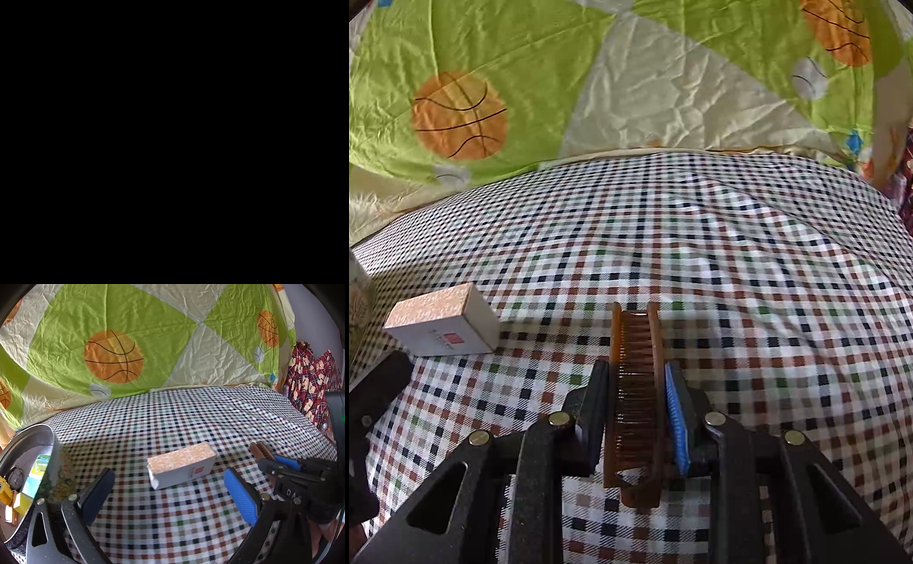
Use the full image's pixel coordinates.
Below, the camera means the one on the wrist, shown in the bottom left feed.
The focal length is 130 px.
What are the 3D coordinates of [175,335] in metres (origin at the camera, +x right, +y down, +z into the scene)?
(0.010, -0.232, 0.291)

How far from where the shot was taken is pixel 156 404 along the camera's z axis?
32.8 centimetres

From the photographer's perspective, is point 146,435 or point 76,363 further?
point 76,363

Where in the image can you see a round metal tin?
(50,439)

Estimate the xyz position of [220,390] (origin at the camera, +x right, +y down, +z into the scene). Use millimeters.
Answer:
(150, -107, 389)

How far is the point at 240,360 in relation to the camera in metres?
0.368

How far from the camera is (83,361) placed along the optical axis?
0.259m

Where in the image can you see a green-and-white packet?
[39, 467]

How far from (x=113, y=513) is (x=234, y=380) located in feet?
1.587

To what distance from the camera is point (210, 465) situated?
151mm

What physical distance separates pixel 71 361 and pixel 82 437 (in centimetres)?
21.1

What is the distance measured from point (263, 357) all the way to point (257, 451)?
41.5cm

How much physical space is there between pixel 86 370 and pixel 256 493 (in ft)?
1.319

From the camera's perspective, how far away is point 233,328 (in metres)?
0.301

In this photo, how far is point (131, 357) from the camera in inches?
11.73

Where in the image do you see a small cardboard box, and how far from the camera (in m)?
(181, 468), 0.132 m

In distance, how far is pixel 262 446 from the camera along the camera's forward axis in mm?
174

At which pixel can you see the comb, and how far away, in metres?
[260,449], 0.170 metres

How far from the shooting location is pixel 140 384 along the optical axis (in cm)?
36.0

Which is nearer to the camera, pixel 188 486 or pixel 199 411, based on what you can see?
pixel 188 486

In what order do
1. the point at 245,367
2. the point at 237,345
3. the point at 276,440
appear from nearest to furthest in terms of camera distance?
the point at 276,440, the point at 237,345, the point at 245,367
